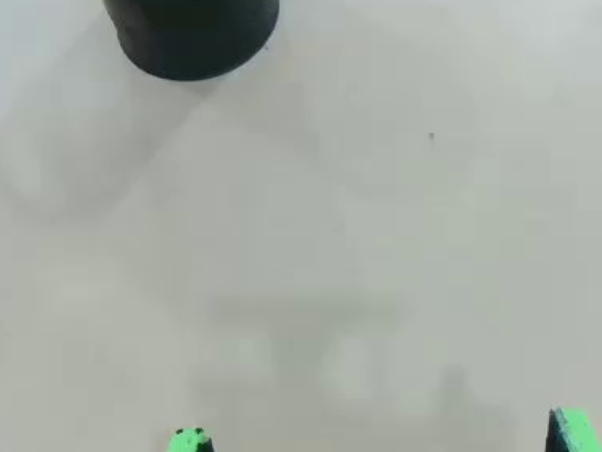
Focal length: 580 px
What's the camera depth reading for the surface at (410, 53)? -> 10.7 inches
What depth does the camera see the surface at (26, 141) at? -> 10.2 inches
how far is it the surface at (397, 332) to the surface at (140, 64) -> 6.7 inches
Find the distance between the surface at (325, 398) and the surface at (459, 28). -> 7.5 inches
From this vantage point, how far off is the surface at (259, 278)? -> 9.7 inches
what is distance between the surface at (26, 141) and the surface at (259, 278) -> 5.2 inches
